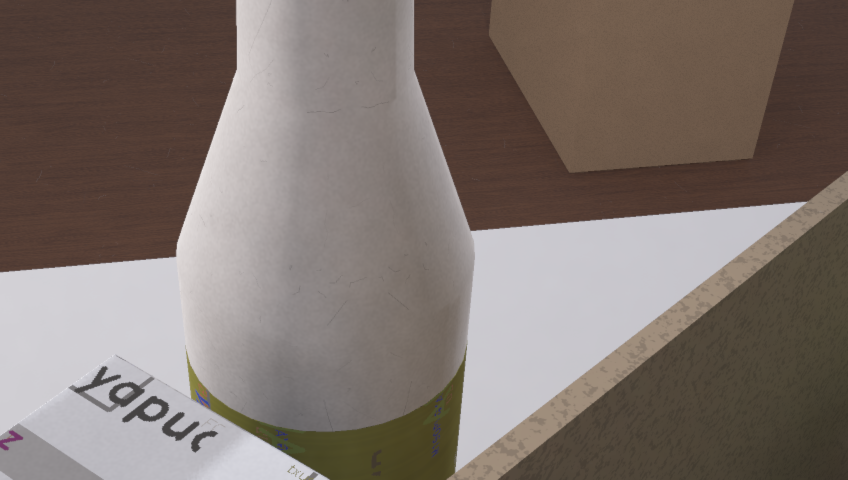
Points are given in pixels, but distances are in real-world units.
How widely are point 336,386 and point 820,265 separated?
0.090 metres

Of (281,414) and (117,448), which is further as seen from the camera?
(281,414)

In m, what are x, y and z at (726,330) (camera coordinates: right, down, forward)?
(0.047, 0.014, 0.168)

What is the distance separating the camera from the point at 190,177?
159.1 cm

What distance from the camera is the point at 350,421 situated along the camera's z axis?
209 mm

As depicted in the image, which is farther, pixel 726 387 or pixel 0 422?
pixel 0 422

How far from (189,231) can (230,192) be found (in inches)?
0.71

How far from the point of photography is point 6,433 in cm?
18.5

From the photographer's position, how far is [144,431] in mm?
187

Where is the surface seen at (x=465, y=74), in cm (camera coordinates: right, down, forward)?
(7.2, -28.8, 189.3)

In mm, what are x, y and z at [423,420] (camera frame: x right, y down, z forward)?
(0, 36, 219)

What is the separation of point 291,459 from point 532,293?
0.257m

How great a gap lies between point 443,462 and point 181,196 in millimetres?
1364

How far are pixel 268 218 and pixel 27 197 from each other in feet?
4.729

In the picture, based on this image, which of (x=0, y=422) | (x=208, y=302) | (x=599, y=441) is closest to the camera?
(x=599, y=441)

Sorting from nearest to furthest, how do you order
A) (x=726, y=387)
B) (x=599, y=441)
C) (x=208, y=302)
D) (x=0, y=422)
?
(x=599, y=441)
(x=726, y=387)
(x=208, y=302)
(x=0, y=422)

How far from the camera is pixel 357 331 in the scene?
0.197 meters

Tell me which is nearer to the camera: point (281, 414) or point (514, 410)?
point (281, 414)

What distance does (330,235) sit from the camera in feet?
0.625

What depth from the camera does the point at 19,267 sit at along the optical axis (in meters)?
1.403

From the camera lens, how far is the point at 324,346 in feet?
0.646

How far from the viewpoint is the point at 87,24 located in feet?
6.499

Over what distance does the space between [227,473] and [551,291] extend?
0.267 m
